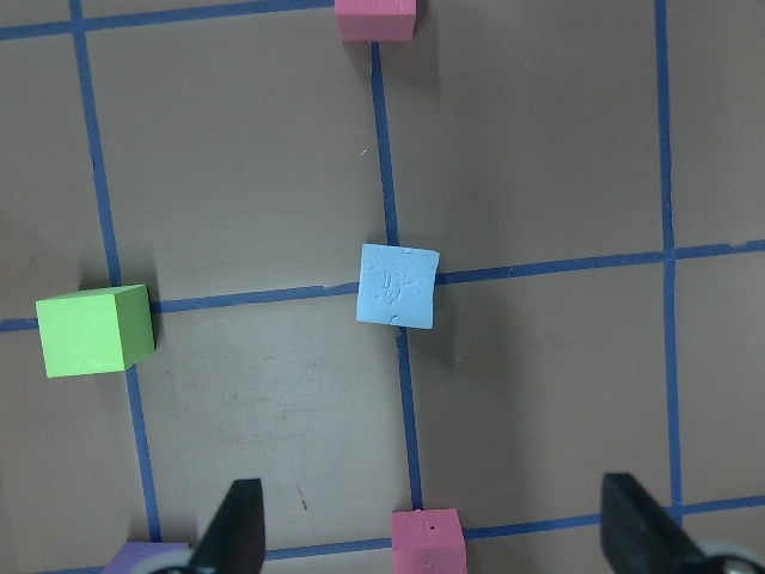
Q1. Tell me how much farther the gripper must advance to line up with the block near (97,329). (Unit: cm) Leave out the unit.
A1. 25.8

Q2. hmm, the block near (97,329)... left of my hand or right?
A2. left

